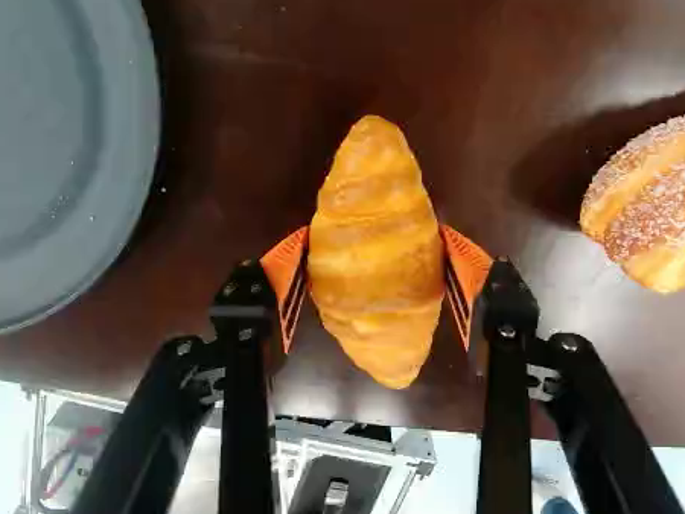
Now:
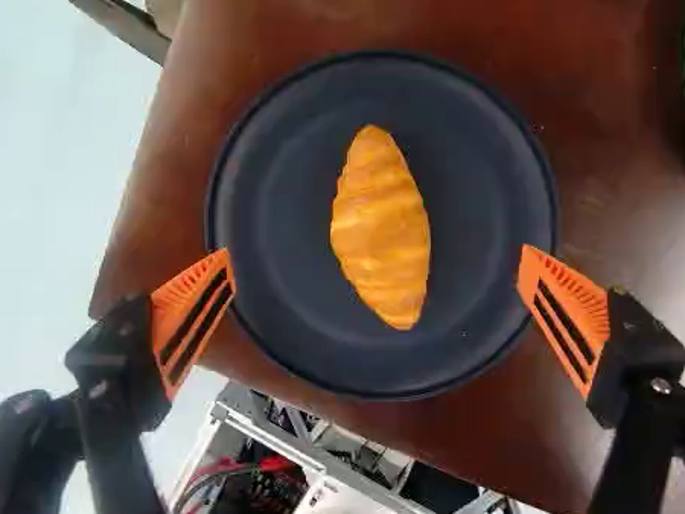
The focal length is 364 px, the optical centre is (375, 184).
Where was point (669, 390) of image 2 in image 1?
on the gripper
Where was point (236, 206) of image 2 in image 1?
out of view
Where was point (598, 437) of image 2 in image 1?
hidden
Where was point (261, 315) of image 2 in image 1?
out of view
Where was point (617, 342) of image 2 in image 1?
on the gripper
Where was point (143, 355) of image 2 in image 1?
on the gripper
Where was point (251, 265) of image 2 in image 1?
out of view
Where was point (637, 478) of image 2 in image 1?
on the gripper
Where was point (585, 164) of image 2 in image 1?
out of view
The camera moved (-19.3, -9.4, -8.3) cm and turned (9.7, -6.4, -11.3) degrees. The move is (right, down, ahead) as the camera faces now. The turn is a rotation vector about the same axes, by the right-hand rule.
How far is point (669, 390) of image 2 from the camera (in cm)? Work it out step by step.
Match in image 1: it moves with the camera, so can't triangulate
Estimated depth ≈ 10.5 cm
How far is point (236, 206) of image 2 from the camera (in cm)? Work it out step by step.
Match in image 1: out of view, so can't triangulate
Estimated depth ≈ 27.5 cm
